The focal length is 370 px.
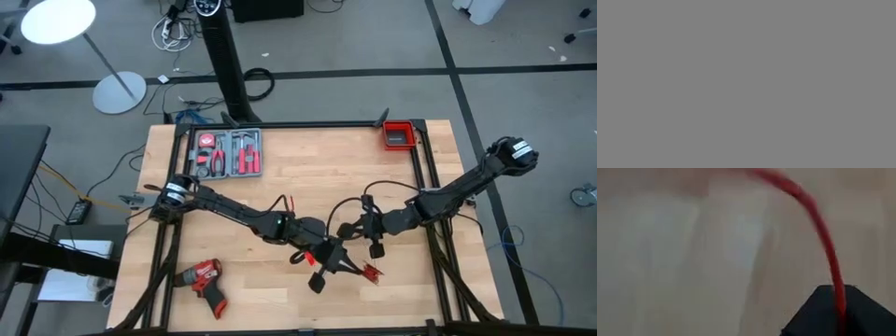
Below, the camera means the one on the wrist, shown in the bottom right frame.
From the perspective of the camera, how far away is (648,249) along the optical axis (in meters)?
0.23

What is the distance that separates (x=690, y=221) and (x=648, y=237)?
0.03 metres

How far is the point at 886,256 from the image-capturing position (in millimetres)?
242

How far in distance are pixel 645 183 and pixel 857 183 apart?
6.18 inches

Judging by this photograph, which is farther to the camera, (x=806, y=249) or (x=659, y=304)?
(x=806, y=249)

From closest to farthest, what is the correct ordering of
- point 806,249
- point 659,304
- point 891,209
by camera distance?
point 659,304
point 806,249
point 891,209

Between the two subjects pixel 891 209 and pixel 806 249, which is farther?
pixel 891 209

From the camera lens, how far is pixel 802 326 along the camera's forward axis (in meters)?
0.07

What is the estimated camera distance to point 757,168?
27.9 centimetres

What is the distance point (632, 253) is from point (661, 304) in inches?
1.58

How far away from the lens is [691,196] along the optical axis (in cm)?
26.1

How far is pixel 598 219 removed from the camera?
0.25 metres

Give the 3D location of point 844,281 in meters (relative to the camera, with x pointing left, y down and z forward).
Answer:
(-0.063, 0.019, 0.230)

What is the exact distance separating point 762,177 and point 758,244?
6.0cm

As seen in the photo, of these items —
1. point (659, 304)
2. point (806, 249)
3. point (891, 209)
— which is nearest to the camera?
point (659, 304)

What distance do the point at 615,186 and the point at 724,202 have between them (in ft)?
0.24

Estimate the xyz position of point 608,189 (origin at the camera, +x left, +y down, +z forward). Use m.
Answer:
(0.090, -0.042, 0.259)

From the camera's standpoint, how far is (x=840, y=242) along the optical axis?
24.6 centimetres

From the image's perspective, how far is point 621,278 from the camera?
0.734 ft

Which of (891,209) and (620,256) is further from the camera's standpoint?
(891,209)

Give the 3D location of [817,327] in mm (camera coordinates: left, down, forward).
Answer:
(-15, 15, 74)

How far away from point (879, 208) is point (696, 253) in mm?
139

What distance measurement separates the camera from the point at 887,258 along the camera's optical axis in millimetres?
241
